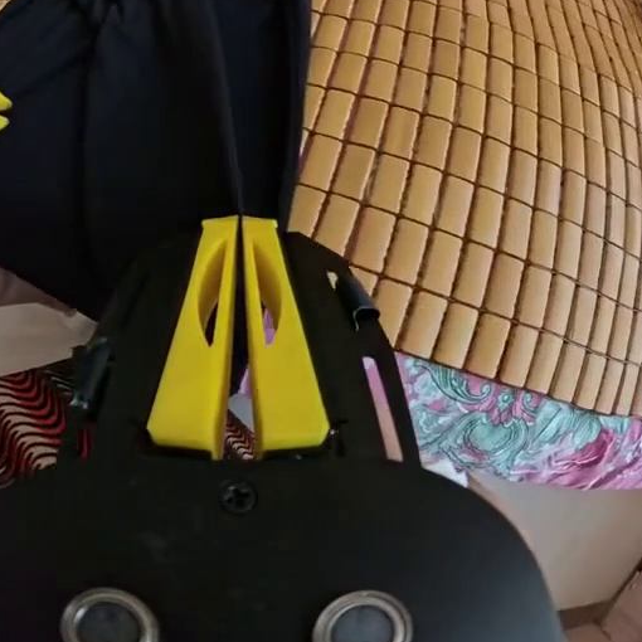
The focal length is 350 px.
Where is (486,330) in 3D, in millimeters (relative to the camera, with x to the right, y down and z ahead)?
(118, 12, 248)

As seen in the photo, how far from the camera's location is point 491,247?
0.246m

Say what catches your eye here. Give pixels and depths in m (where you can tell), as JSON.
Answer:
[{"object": "bamboo mat", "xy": [490, 83], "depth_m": 0.243}, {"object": "black long sleeve shirt", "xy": [137, 32]}]

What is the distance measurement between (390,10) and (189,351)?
33.8 cm

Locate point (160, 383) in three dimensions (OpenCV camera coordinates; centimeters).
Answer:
(-3.2, 1.4, 6.8)

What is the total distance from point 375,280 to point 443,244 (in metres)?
0.056

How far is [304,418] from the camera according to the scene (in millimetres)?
70

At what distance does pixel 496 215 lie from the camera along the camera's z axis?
0.806 feet

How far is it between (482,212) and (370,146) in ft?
0.317

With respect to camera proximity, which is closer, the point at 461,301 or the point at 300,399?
the point at 300,399

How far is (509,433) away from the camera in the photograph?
26.5 centimetres

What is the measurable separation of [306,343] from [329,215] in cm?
17.5

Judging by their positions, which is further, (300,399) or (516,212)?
(516,212)

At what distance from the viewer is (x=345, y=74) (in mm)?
237

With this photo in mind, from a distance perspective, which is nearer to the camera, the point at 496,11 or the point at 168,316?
the point at 168,316

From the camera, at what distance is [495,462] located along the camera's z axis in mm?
274

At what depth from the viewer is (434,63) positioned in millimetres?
240

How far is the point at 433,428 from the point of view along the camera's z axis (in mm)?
269
